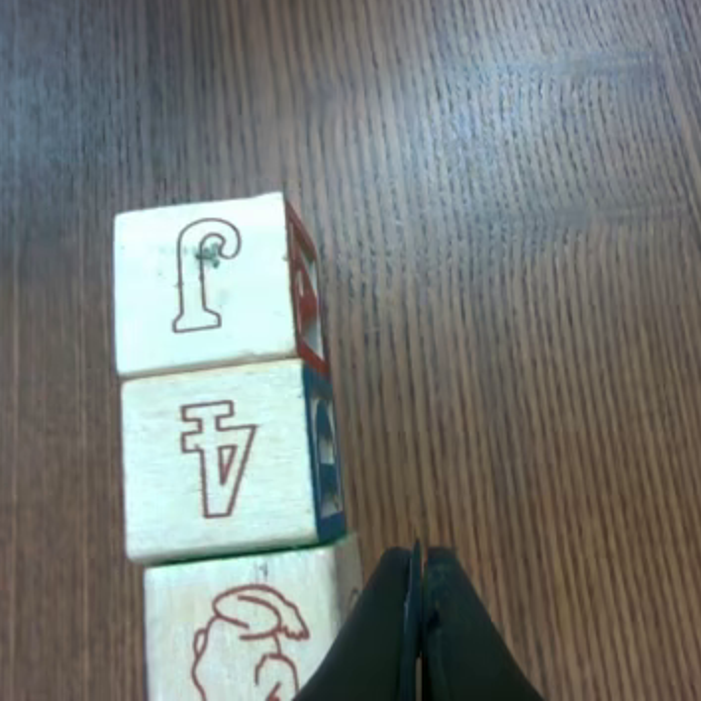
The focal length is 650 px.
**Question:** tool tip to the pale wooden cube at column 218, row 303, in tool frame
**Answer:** left: 34 millimetres, then up: 33 millimetres, then forward: 28 millimetres

